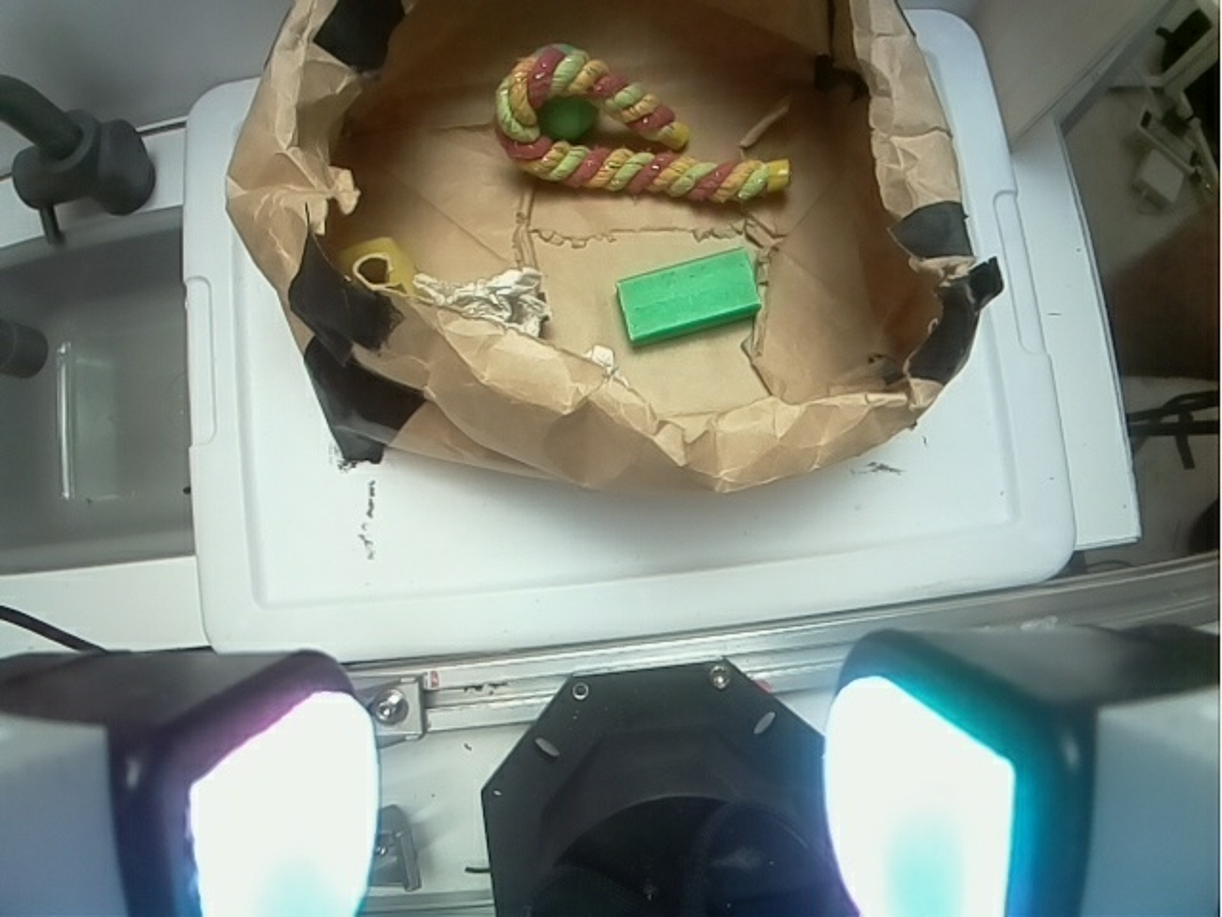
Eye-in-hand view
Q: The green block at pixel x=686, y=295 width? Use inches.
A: about 1.2 in
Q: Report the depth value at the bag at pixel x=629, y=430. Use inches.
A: about 7.0 in
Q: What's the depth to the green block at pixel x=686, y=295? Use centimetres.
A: about 28.5 cm
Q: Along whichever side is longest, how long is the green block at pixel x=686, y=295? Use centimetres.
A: about 6.2 cm
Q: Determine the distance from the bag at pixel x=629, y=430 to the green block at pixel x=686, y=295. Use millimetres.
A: about 133 mm
